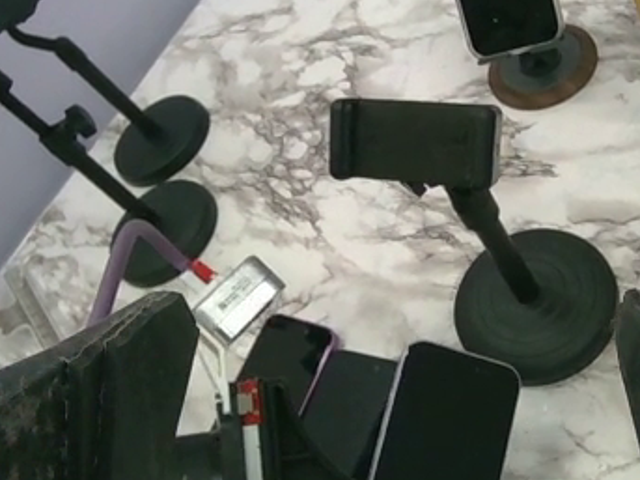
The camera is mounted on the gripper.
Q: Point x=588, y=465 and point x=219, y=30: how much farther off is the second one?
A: ~46.0 centimeters.
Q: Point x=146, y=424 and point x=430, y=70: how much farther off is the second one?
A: ~53.4 centimeters.
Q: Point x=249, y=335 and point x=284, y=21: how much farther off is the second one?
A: ~21.8 centimeters.
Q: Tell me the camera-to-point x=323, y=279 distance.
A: ~59.7 centimeters.
